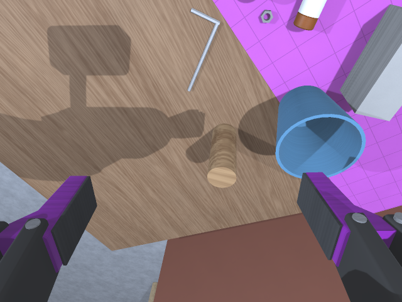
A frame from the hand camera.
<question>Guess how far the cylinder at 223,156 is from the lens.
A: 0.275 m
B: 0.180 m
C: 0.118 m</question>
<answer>A</answer>
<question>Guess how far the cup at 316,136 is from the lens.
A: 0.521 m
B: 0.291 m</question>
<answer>B</answer>
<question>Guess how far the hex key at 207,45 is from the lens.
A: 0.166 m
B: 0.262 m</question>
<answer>B</answer>
